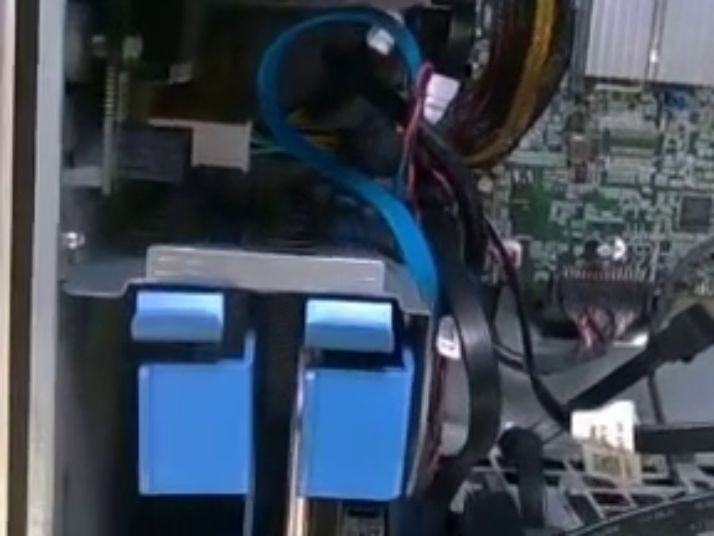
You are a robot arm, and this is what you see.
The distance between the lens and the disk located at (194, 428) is 186 millimeters.
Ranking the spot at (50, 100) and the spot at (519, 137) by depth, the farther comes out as the spot at (519, 137).
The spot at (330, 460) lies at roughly 190 millimeters from the camera.
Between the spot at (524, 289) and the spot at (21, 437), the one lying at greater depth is the spot at (524, 289).
